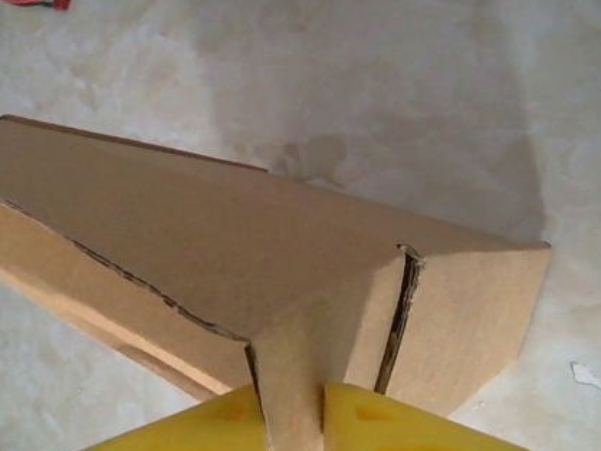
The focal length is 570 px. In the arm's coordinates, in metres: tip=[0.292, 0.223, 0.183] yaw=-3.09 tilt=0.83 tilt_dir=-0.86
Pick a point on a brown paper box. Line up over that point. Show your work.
Brown paper box: at (230, 275)
Spot straight below the gripper: (410, 378)
Error right in the image ≈ -0.003 m
Error up in the image ≈ 0.022 m
Image right, in the arm's axes = (cos(yaw), sin(yaw)) = (cos(-3.09), sin(-3.09)) = (-0.999, -0.052)
Image up, in the arm's axes = (-sin(yaw), cos(yaw)) = (0.052, -0.999)
Move = error right × image right + error up × image up = -0.003 × (-0.999, -0.052) + 0.022 × (0.052, -0.999) = (0.004, -0.022) m
Goal = tip + move = (0.292, 0.223) + (0.004, -0.022) = (0.296, 0.201) m
Distance to move = √(0.004² + (-0.022)²) = 0.022 m
Lined up before the move (within 0.02 m)? 0.022 ≥ 0.02, so no
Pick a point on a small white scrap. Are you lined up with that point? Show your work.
Small white scrap: at (581, 372)
Spot straight below the gripper: (410, 378)
Error right in the image ≈ 0.017 m
Error up in the image ≈ -0.012 m
Image right, in the arm's axes = (cos(yaw), sin(yaw)) = (cos(-3.09), sin(-3.09)) = (-0.999, -0.052)
Image up, in the arm's axes = (-sin(yaw), cos(yaw)) = (0.052, -0.999)
Move = error right × image right + error up × image up = 0.017 × (-0.999, -0.052) + (-0.012) × (0.052, -0.999) = (-0.018, 0.011) m
Goal = tip + move = (0.292, 0.223) + (-0.018, 0.011) = (0.274, 0.234) m
Distance to move = √((-0.018)² + 0.011²) = 0.021 m
Lined up (within 0.02 m)? 0.021 ≥ 0.02, so no
